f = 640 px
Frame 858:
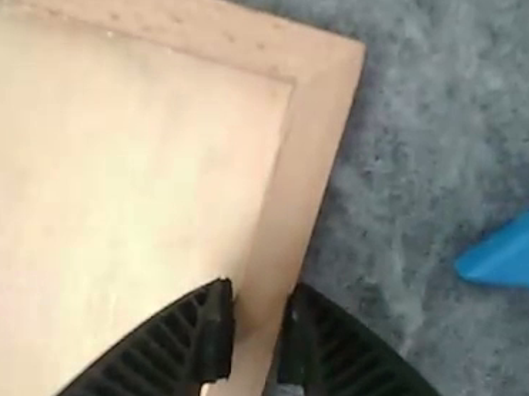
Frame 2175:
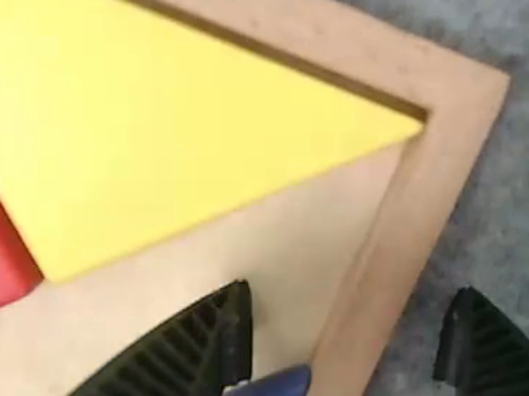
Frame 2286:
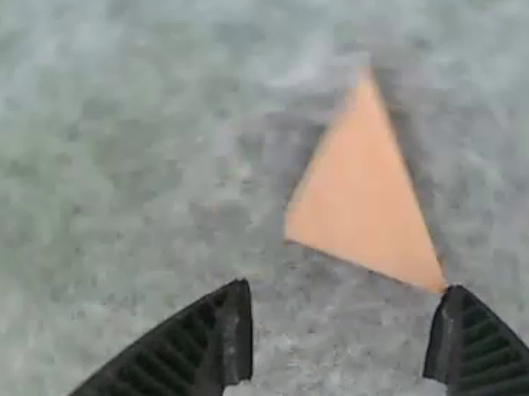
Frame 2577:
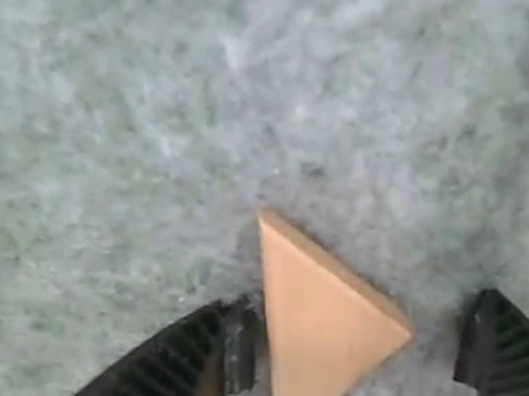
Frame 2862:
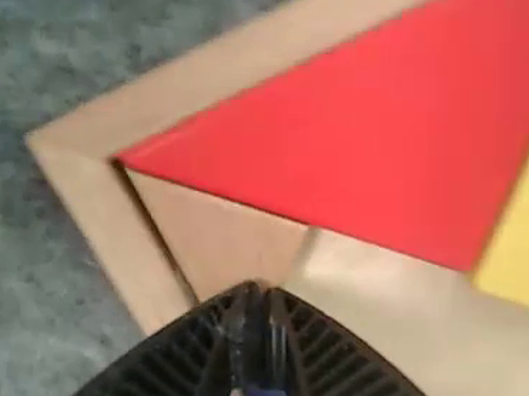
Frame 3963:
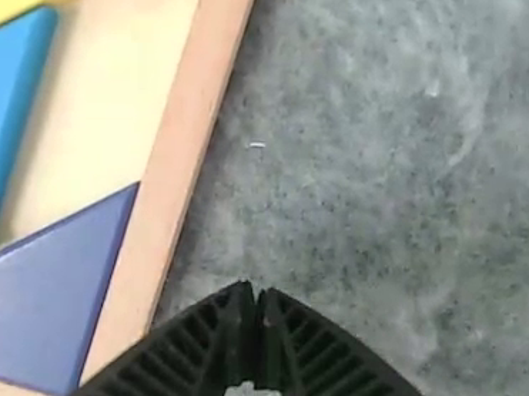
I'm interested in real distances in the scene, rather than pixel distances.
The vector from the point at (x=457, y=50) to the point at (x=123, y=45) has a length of 72 millimeters.
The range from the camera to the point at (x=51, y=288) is 137 millimeters.
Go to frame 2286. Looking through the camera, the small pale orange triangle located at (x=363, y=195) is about 124 millimeters away.
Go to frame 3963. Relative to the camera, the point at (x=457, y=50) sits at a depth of 139 millimeters.
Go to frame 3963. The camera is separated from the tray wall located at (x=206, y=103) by 134 millimeters.
